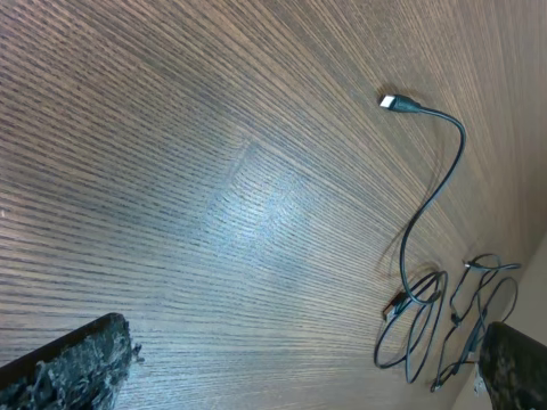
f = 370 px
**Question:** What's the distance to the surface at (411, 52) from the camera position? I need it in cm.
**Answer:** 21.1 centimetres

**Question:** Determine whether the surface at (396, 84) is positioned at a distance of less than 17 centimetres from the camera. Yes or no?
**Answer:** no

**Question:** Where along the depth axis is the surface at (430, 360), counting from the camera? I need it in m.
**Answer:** 0.510 metres

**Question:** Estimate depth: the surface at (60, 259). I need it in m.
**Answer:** 0.129 metres

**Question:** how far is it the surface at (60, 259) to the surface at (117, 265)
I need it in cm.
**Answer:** 2.0 centimetres

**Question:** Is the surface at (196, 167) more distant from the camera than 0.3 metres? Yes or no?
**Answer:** no

